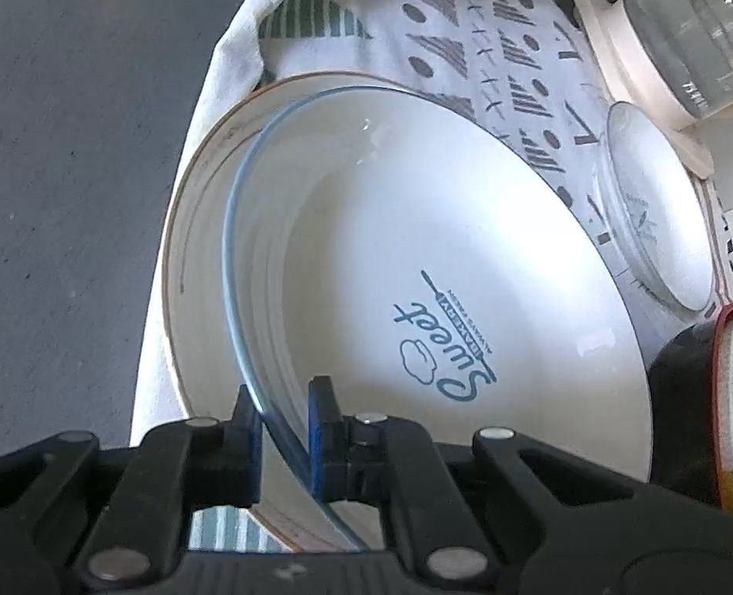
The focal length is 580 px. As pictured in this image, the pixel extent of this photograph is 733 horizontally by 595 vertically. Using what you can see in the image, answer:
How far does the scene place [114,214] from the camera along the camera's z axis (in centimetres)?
19.6

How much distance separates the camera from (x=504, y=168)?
0.26 m

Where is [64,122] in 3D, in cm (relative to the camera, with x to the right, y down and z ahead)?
(-11.4, -6.6, 19.2)

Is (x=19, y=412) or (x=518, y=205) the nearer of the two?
(x=19, y=412)

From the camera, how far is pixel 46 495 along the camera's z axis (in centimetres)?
6.8

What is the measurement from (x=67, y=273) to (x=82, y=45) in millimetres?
101

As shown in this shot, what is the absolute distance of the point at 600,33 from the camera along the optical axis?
0.48 meters

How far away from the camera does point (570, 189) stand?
0.38m

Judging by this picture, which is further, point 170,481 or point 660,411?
point 660,411

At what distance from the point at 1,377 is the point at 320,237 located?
0.12 metres

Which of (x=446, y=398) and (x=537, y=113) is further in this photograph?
(x=537, y=113)

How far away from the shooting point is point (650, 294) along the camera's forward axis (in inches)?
16.45

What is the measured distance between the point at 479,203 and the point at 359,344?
0.309ft

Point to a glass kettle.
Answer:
(709,49)

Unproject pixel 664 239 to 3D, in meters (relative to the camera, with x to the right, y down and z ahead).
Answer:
(0.259, -0.045, 0.454)

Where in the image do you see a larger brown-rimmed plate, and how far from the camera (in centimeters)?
[204,204], 17.0 centimeters

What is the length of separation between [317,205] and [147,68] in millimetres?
97

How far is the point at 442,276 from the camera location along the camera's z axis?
24.3 cm

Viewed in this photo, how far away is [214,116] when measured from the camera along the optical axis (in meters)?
0.22
